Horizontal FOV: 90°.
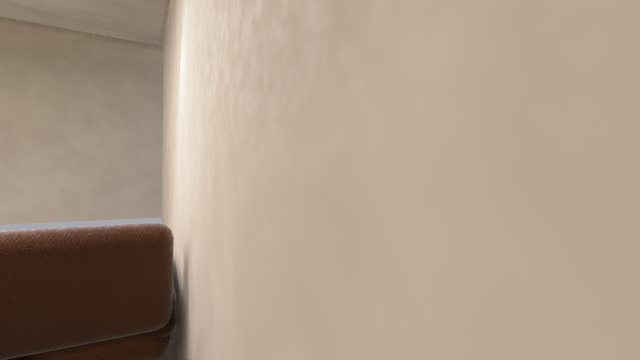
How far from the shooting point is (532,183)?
0.570 ft

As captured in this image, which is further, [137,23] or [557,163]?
[137,23]

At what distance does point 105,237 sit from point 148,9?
3.071m

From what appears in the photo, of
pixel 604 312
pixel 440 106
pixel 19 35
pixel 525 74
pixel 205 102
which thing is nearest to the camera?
pixel 604 312

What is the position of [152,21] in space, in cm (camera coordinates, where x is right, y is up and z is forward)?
(-206.4, 195.3, 393.8)

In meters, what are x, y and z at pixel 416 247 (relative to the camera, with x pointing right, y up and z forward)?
(0.075, -0.053, 0.249)

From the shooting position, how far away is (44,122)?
4.630m

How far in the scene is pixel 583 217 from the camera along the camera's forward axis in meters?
0.153

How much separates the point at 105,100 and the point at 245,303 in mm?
5492

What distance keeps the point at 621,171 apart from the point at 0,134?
6295mm

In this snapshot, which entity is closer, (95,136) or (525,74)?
(525,74)

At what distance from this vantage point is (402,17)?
0.264 metres

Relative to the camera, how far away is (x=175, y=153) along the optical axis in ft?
8.050

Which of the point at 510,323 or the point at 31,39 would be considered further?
the point at 31,39

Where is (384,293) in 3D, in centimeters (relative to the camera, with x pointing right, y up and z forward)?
(5.7, -10.0, 28.2)

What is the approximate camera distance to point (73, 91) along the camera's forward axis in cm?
472.9

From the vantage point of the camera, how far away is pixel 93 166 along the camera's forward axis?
498.8 centimetres

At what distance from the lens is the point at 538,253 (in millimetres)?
171

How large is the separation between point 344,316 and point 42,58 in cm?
603.4

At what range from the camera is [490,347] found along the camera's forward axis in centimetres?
19.5

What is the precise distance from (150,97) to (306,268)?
5700 millimetres

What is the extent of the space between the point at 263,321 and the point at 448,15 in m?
0.544

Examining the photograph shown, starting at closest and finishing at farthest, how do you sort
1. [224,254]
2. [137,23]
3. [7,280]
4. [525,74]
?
[525,74], [224,254], [7,280], [137,23]
